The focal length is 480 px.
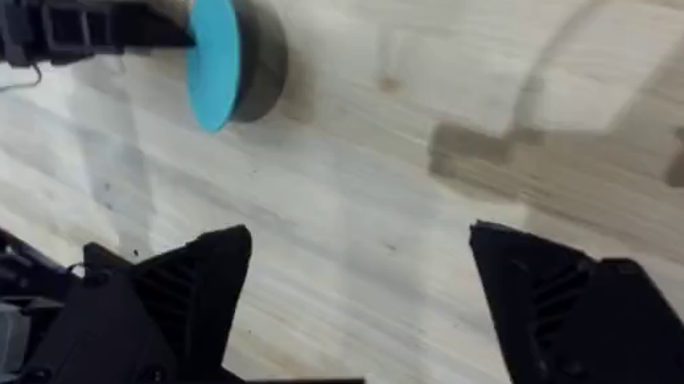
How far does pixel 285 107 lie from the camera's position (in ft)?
1.323

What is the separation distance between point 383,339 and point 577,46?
0.278 metres

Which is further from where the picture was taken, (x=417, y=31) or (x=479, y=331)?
(x=479, y=331)

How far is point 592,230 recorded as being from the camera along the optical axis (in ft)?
1.017

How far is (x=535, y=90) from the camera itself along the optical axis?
30.4 cm

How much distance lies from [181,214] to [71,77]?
0.194 m

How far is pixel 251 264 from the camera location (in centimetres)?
47.8

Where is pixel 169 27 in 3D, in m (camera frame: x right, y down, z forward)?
(-0.142, -0.137, 0.406)

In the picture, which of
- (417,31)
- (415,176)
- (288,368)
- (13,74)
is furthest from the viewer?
(13,74)

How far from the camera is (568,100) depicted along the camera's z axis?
0.972 feet

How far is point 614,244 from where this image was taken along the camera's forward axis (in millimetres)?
306

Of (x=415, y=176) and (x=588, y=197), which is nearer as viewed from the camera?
(x=588, y=197)

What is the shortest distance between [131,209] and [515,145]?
1.384ft

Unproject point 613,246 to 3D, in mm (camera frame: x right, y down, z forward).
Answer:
(175, 35, 306)

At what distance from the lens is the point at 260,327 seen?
49.9 cm

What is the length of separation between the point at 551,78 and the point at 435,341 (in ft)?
0.739

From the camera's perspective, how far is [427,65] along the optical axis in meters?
0.334

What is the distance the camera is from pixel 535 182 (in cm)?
32.0

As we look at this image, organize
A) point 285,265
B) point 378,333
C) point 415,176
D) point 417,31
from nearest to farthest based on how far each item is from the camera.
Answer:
point 417,31
point 415,176
point 378,333
point 285,265

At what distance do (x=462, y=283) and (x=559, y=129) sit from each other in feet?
0.443

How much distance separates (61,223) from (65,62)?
30.6 cm

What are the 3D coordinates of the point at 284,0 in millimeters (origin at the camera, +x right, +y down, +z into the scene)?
(-44, -147, 376)
